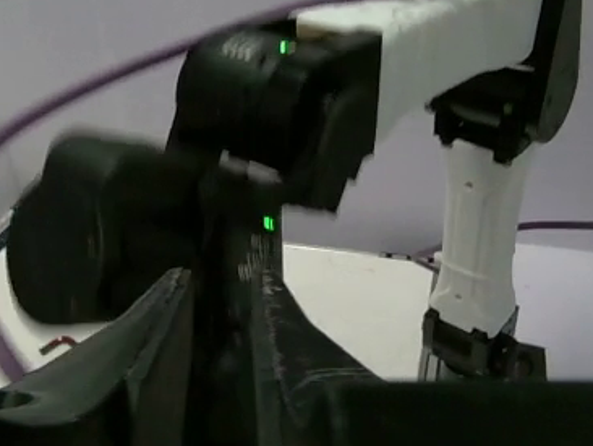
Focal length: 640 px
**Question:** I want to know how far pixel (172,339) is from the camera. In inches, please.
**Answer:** Estimated at 4 inches.

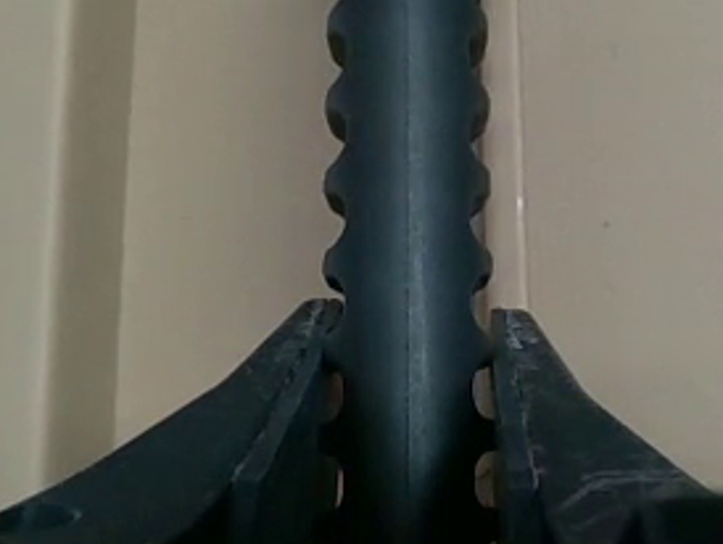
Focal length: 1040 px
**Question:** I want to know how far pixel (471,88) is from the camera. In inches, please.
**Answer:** Estimated at 5 inches.

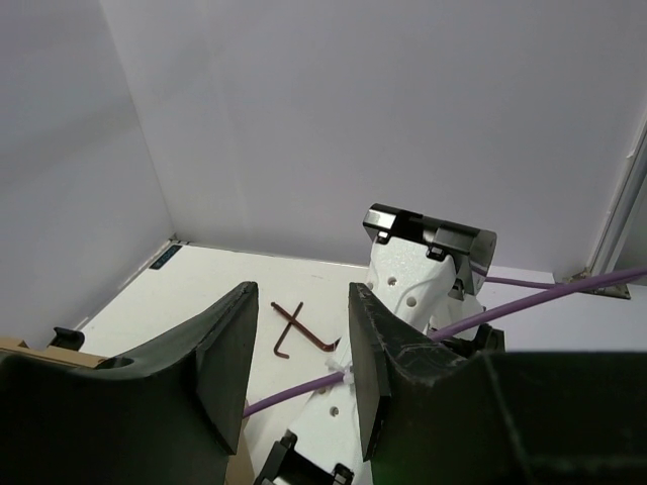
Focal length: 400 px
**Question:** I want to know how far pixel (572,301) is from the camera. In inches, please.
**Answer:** Estimated at 31 inches.

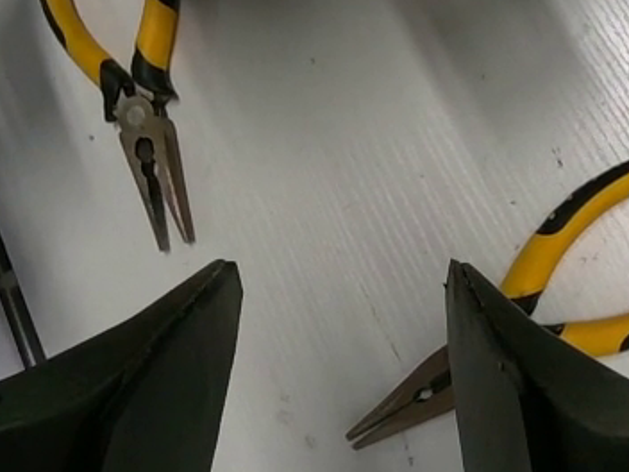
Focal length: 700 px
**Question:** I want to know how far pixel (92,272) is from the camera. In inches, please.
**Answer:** Estimated at 13 inches.

